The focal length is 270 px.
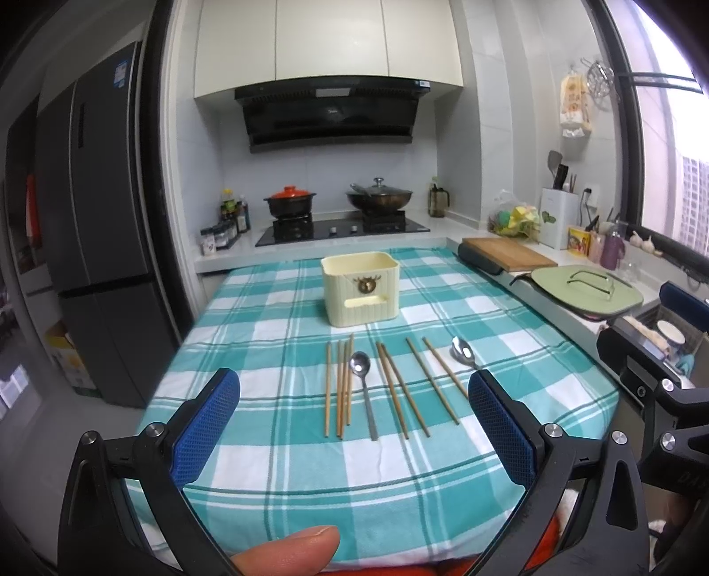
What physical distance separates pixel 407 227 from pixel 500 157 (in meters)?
0.576

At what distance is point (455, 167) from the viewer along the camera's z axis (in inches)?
49.80

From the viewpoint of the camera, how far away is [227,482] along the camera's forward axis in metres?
0.257

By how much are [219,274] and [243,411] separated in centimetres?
75.6

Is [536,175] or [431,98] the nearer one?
[536,175]

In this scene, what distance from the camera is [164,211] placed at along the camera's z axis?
30.94 inches

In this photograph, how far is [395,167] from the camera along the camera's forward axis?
145.9 centimetres

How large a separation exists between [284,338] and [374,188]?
90.1cm

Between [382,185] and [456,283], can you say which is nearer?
[456,283]

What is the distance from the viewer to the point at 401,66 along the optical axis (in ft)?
2.957

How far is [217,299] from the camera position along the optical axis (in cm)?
75.8

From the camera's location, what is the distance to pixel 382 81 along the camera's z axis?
94.3 centimetres

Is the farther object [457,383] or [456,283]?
[456,283]

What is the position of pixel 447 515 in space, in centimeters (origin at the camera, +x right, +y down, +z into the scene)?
(10.5, 24.5, 21.5)

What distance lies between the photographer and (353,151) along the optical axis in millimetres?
1392

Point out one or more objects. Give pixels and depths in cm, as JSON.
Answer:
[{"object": "cream holder", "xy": [361, 288], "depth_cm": 56.8}, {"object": "table", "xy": [248, 483], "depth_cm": 26.1}]

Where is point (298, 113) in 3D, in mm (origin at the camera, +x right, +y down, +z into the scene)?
(-260, -878, 1111)

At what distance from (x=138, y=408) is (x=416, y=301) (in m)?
1.648
